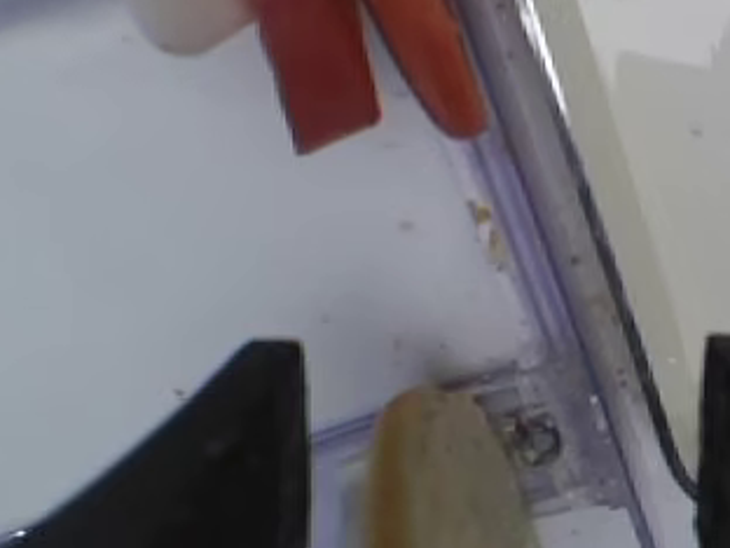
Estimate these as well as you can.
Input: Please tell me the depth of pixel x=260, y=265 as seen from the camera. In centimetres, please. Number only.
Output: 23.7
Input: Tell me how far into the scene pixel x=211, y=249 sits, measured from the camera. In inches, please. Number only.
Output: 9.3
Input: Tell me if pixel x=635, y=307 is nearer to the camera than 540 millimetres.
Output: Yes
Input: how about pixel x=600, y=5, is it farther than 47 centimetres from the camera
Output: No
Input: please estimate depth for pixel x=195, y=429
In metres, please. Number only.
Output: 0.099
